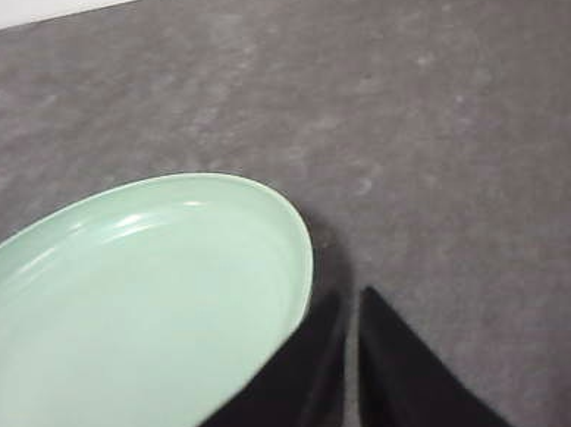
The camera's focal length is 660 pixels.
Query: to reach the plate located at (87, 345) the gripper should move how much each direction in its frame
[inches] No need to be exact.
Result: 5 to the left; 5 down; 6 forward
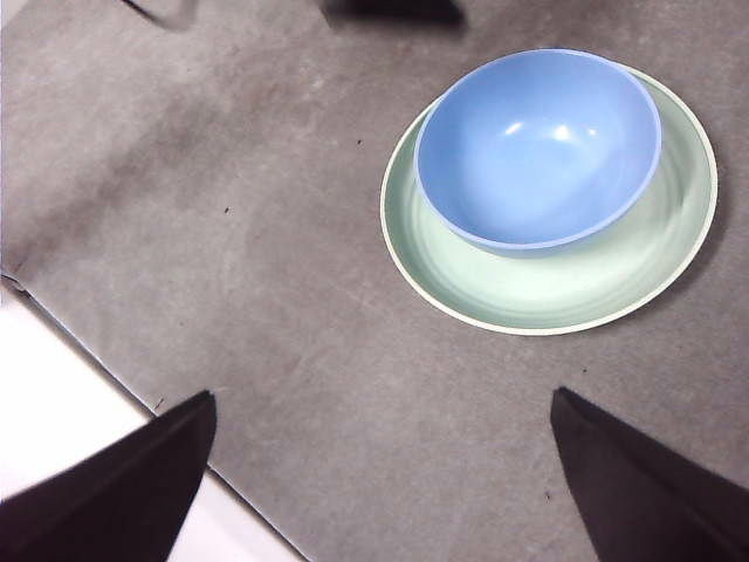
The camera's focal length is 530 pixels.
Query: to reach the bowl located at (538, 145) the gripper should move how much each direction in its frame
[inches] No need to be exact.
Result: 4 to the right; 1 up; 11 forward
